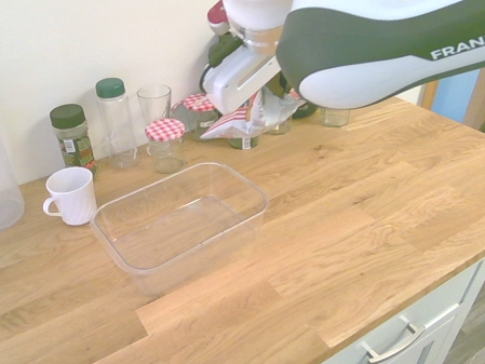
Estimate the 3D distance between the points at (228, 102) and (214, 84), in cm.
3.7
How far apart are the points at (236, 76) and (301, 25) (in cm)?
16.7
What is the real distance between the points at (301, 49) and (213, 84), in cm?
18.2
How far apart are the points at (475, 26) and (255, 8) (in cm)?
19.2
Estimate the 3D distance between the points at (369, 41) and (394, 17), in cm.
2.0
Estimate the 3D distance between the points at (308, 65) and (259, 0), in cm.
10.2
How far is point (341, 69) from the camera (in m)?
0.30
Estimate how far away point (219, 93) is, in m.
0.48
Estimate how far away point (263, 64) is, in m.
0.50
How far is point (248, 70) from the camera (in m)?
0.48
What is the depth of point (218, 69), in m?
0.47
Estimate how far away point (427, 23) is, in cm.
26.1
